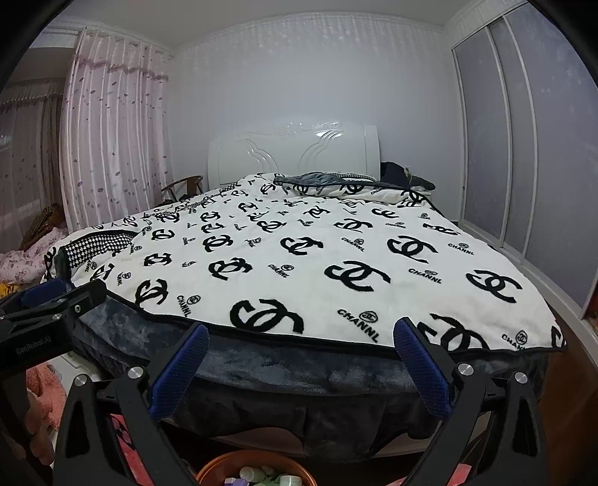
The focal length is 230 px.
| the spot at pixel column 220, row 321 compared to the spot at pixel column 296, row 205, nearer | spot at pixel column 220, row 321 |
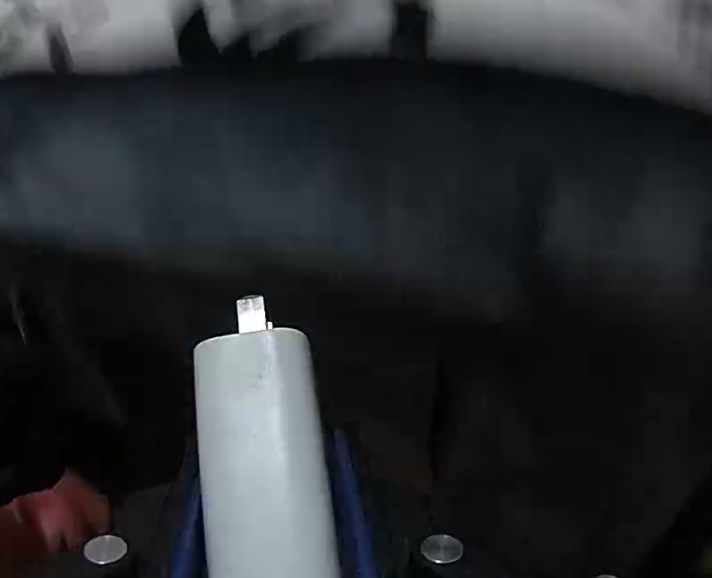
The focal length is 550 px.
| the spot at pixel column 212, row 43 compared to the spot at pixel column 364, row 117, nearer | spot at pixel column 364, row 117 |
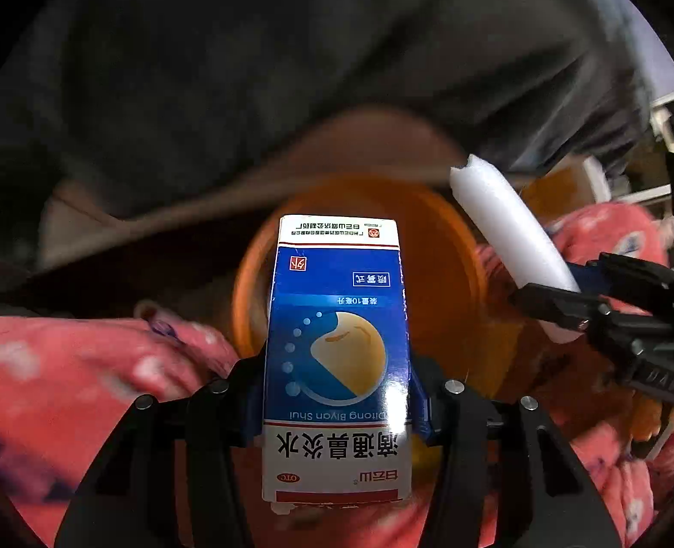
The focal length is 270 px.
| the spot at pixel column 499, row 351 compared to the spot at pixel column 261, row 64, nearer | spot at pixel column 261, row 64 |
